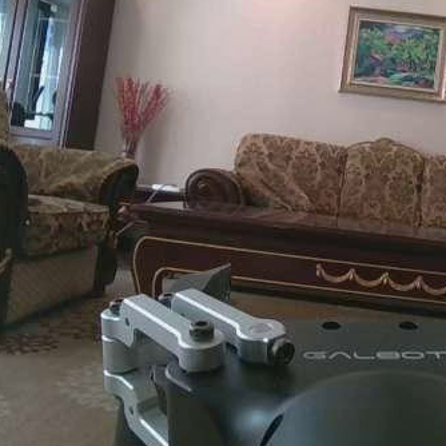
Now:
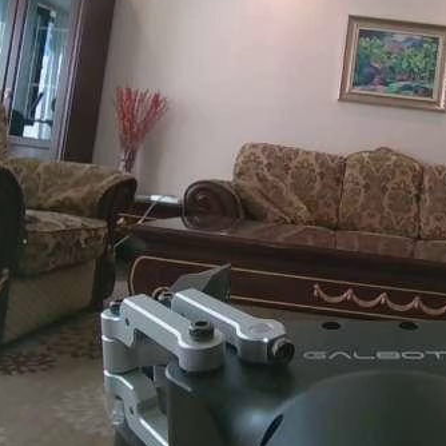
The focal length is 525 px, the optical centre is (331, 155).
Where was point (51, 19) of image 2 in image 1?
[52, 14]
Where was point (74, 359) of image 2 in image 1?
[76, 341]
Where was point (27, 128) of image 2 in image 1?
[28, 122]
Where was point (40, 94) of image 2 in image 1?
[41, 87]
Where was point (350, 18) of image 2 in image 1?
[351, 9]
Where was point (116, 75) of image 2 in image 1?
[118, 66]
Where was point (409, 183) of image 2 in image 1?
[410, 173]
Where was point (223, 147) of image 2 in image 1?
[224, 137]
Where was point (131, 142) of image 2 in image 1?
[132, 132]
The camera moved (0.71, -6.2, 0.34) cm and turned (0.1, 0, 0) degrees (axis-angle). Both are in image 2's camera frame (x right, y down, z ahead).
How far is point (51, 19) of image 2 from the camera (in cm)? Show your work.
In image 1: (52, 14)
Lens distortion: small
With the camera's turn undone = (52, 14) rotated by (-0.1, 0, 0) degrees = (52, 15)
Shift in y = 15 - 19 = -4 px, too small to triangulate
Depth by eye ≈ 362.4 cm
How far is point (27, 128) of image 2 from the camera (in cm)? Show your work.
In image 1: (28, 122)
Lens distortion: small
With the camera's turn undone = (28, 122) rotated by (-0.1, 0, 0) degrees = (28, 123)
Shift in y = 123 - 128 = -5 px, too small to triangulate
Depth by eye ≈ 360.2 cm
